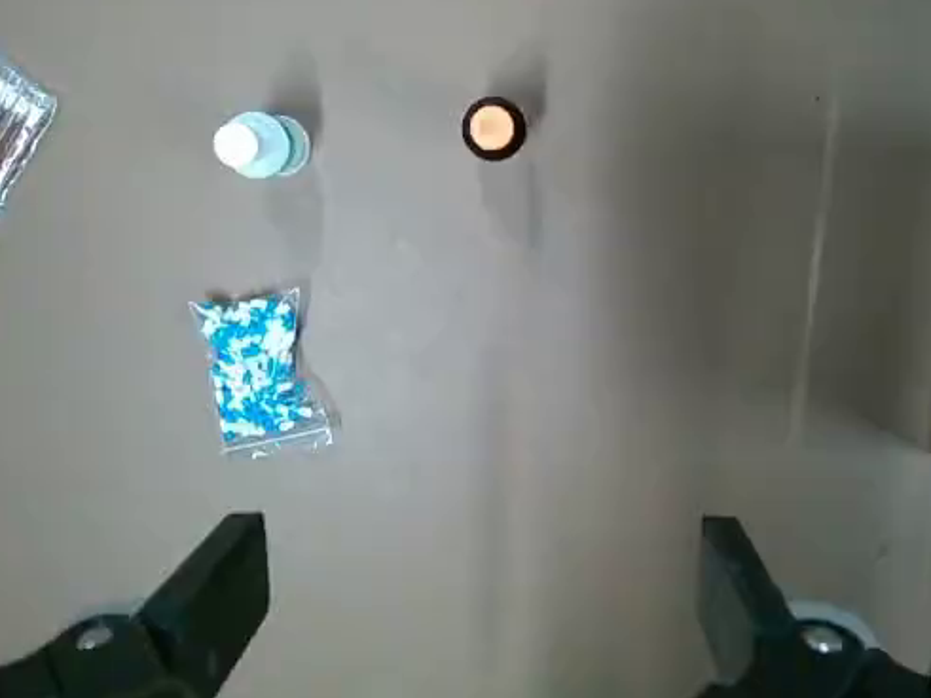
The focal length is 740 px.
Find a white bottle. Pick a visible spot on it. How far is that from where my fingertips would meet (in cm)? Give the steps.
Where the fingertips would meet: pixel (487, 528), depth ≈ 15.6 cm
White bottle: pixel (260, 145), depth ≈ 49.0 cm
Ahead = object depth - fingertip depth = 49.0 - 15.6 = 33.4 cm
Right of the fingertips ≈ -16.9 cm
Down from the fingertips ≈ -14.7 cm
Total distance = √(ahead² + right² + down²) = √(33.4² + (-16.9)² + (-14.7)²) = 40.2 cm
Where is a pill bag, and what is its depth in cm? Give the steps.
Position in the image: (268, 410)
Opposite edges: (247, 298), (280, 447)
Span in the image = √((280 - 247)² + (447 - 298)²) = 153 px
Actual span ≈ 13.0 cm
Depth = focal length × actual span / span in the image = 740 × 13.0 / 153 = 62.9 cm
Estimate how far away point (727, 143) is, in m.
0.579
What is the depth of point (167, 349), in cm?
60.5
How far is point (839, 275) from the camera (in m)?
0.599
